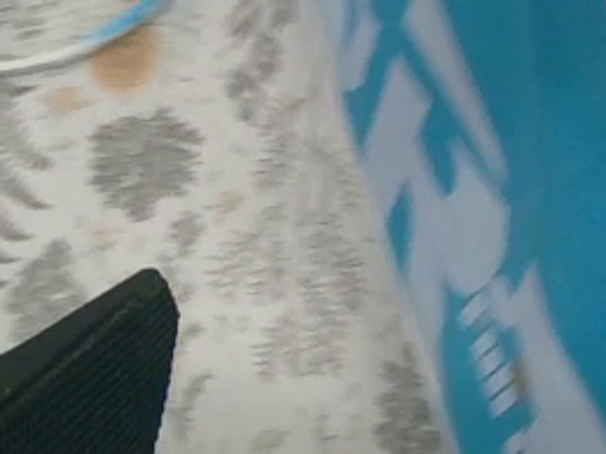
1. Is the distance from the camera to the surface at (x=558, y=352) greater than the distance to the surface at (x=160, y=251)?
No.
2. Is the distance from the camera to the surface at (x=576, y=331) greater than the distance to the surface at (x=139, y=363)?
Yes.
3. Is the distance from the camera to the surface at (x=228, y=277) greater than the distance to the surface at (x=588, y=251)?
Yes.
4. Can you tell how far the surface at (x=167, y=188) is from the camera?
Looks like 0.522 m.
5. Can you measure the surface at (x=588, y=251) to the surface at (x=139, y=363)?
Looks like 0.089 m.
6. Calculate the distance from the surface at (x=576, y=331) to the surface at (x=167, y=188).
About 0.356 m.
